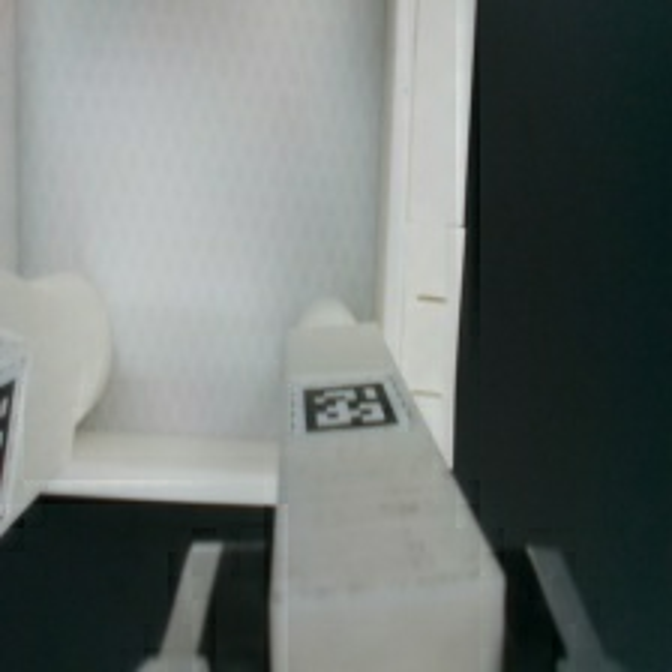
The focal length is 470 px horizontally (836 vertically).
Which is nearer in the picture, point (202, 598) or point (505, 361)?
point (202, 598)

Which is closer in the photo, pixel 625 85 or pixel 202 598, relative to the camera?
pixel 202 598

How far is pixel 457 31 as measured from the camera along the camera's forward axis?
6.46 inches

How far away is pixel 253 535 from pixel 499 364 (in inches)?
4.46

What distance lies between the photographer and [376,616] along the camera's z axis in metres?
0.064

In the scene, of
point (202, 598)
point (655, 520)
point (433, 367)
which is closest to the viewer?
point (202, 598)

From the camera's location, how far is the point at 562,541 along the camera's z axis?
215 millimetres

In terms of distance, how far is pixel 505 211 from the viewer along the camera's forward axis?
0.656 ft

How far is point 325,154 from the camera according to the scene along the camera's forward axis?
0.620 ft

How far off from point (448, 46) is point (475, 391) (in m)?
0.084

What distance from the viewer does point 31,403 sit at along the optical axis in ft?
0.428

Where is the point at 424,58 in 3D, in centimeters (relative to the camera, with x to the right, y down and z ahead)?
(2.9, -5.3, 16.5)

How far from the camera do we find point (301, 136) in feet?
0.616

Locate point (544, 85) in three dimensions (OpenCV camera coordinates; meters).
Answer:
(0.084, -0.057, 0.197)

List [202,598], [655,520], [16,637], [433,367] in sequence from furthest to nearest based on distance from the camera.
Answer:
[655,520], [16,637], [433,367], [202,598]

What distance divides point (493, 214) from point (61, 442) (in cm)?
16.8

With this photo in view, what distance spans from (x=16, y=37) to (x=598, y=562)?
10.64 inches

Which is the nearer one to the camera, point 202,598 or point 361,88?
point 202,598

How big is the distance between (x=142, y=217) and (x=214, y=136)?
3.3 cm

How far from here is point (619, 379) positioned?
0.211 metres

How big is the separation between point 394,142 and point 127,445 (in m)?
0.117

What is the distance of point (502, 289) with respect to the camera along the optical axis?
20.3 cm

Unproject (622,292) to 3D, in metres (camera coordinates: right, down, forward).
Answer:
(0.123, -0.009, 0.208)
